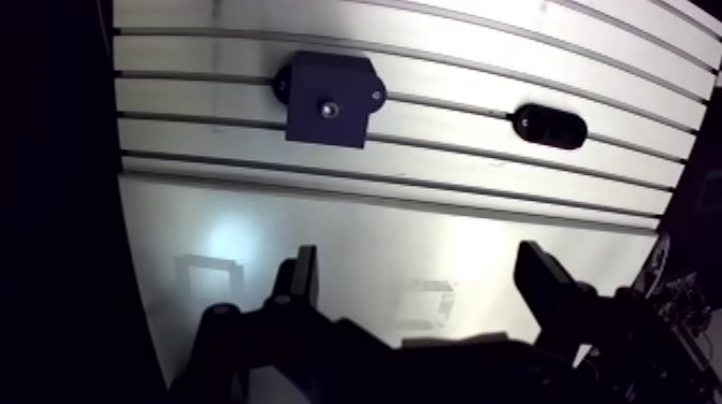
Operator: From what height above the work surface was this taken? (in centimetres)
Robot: 43.0 centimetres
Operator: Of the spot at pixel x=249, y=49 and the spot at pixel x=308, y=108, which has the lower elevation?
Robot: The spot at pixel x=249, y=49
